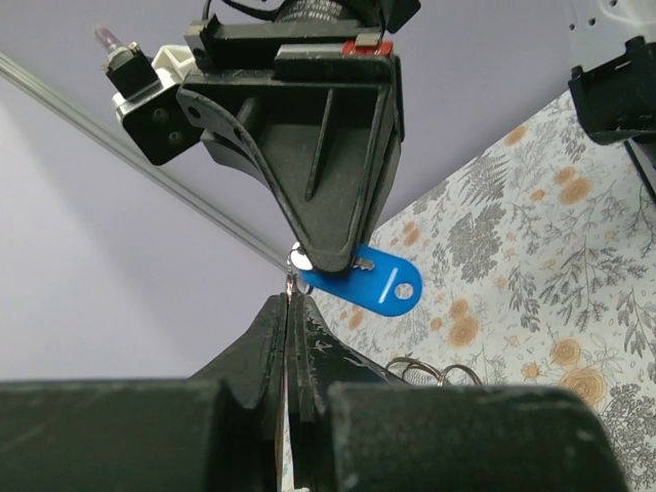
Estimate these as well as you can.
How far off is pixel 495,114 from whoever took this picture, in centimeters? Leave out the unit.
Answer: 77.4
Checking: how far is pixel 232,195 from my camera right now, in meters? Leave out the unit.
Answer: 1.009
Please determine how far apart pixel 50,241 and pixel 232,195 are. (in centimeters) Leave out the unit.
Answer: 38.5
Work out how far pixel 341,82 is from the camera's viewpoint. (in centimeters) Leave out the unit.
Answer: 17.6
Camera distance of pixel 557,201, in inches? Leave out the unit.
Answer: 22.5
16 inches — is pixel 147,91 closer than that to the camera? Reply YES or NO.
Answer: YES
